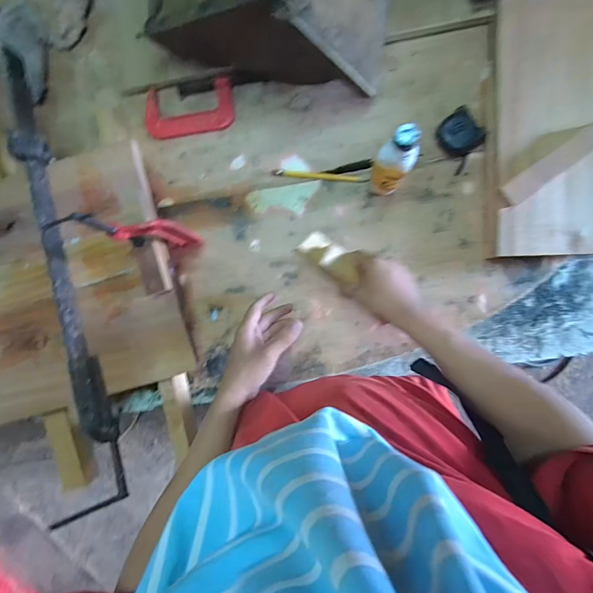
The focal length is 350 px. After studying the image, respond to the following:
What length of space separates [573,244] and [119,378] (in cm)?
80.3

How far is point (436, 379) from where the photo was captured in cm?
45.0

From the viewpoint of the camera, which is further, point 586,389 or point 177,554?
point 586,389

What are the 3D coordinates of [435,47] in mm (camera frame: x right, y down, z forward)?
(245, -439, 613)

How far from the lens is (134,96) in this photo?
0.65m

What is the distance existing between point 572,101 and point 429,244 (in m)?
0.31

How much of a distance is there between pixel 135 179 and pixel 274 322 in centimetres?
36.4

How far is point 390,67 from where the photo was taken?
621 mm

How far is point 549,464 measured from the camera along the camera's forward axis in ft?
0.98

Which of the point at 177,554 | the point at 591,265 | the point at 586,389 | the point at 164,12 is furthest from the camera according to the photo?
the point at 586,389

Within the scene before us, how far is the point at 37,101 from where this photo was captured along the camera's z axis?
65.4 centimetres

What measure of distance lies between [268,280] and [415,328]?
307mm

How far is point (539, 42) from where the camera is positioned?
558mm

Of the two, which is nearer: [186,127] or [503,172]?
[503,172]

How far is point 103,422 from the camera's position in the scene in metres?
0.59

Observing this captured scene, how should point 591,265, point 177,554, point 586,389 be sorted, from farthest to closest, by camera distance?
point 586,389 > point 591,265 > point 177,554

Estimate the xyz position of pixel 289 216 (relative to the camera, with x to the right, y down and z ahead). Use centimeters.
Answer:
(-1.4, -15.0, 64.8)

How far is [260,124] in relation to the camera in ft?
2.14

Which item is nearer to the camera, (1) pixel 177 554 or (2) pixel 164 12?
(1) pixel 177 554

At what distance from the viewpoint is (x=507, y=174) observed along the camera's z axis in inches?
22.81

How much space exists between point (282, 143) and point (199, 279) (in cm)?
29.9

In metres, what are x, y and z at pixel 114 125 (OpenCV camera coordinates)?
(-0.321, -0.301, 0.613)

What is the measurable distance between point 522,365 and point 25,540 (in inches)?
84.39
